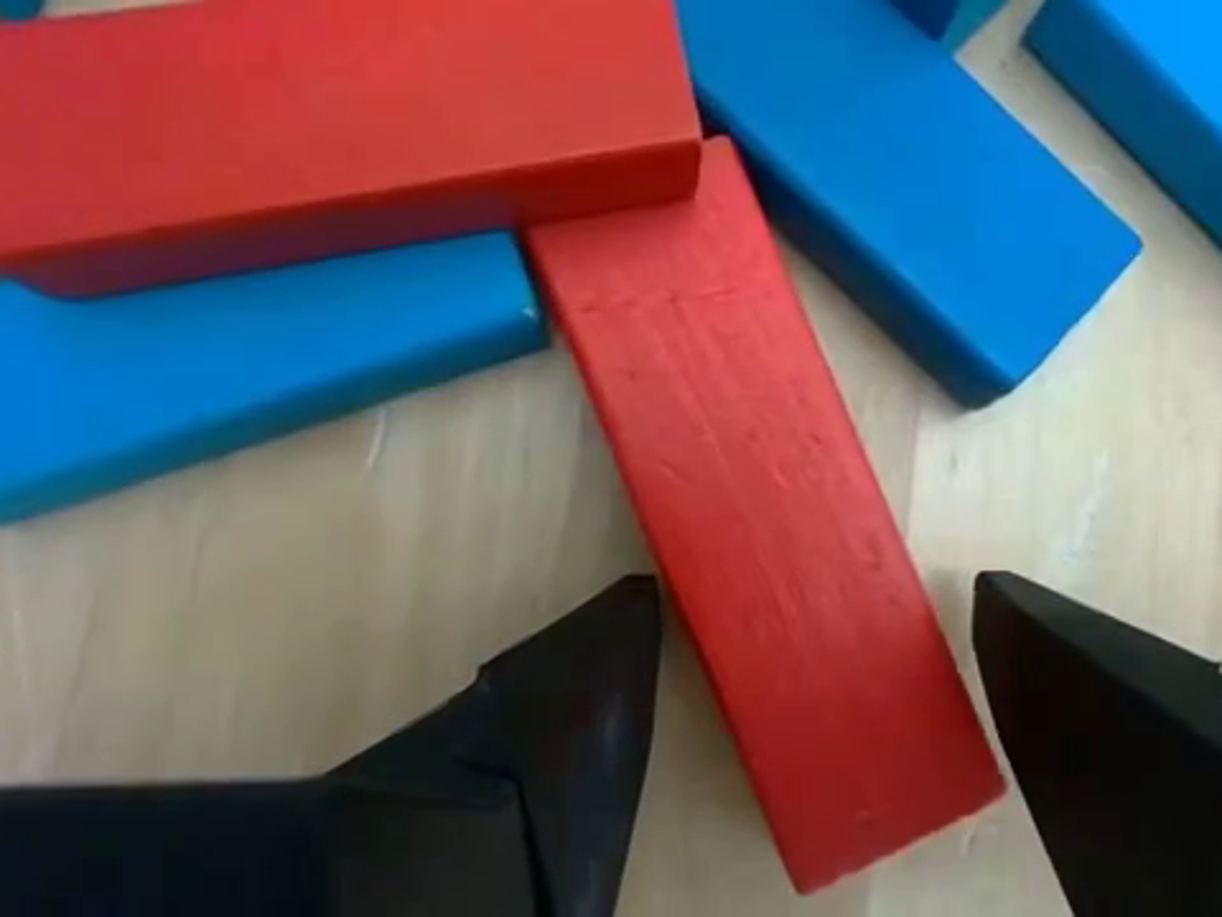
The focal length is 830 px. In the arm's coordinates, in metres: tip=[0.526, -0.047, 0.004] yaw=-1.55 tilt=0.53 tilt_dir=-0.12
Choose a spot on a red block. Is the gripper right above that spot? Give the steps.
Red block: pixel (772, 599)
Where the gripper would land: (815, 603)
Offset right in the picture ≈ -0.007 m
Offset up in the picture ≈ 0.000 m
Picture right, in the arm's axes = (cos(yaw), sin(yaw)) = (cos(-1.55), sin(-1.55)) = (0.021, -1.000)
Picture up, in the arm's axes = (-sin(yaw), cos(yaw)) = (1.000, 0.021)
Move = offset right · picture right + offset up · picture up = -0.007 · (0.021, -1.000) + 0.000 · (1.000, 0.021) = (0.000, 0.007) m
New position = tip + move = (0.526, -0.047) + (0.000, 0.007) = (0.526, -0.040) m
Length of the move = √(0.000² + 0.007²) = 0.007 m
Lined up (within 0.02 m)? 0.007 < 0.02, so yes
